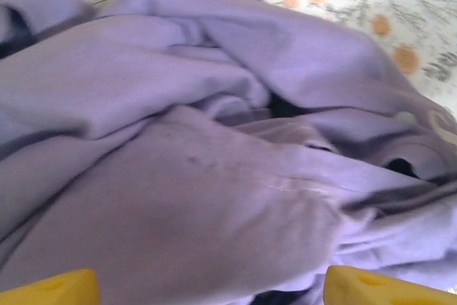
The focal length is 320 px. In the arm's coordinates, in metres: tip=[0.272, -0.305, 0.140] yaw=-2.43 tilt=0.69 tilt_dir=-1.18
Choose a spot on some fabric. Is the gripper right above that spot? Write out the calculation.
Fabric: at (213, 157)
Going straight down, the gripper lands at: (190, 269)
Offset right in the picture: about 0.011 m
Offset up in the picture: about 0.047 m
Picture right, in the arm's axes = (cos(yaw), sin(yaw)) = (cos(-2.43), sin(-2.43)) = (-0.757, -0.653)
Picture up, in the arm's axes = (-sin(yaw), cos(yaw)) = (0.653, -0.757)
Move = offset right * picture right + offset up * picture up = 0.011 * (-0.757, -0.653) + 0.047 * (0.653, -0.757) = (0.022, -0.043) m
New position = tip + move = (0.272, -0.305) + (0.022, -0.043) = (0.294, -0.348) m
Length of the move = sqrt(0.022^2 + (-0.043)^2) = 0.048 m
Lined up (within 0.02 m)? 0.048 >= 0.02, so no
